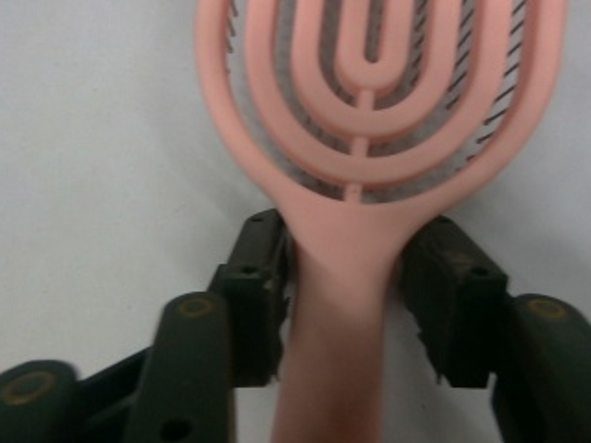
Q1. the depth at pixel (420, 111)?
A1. Around 0.082 m.

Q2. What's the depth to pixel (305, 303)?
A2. About 0.078 m from the camera.

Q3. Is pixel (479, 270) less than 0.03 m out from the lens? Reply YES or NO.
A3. NO

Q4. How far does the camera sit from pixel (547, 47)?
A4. 0.069 m, roughly.

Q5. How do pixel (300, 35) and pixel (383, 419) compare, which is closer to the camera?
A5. Closer: pixel (300, 35)

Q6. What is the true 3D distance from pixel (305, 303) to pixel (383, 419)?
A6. My estimate is 0.052 m.

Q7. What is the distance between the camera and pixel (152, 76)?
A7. Roughly 0.115 m from the viewpoint.

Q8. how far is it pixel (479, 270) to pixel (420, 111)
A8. About 0.034 m, straight-line.

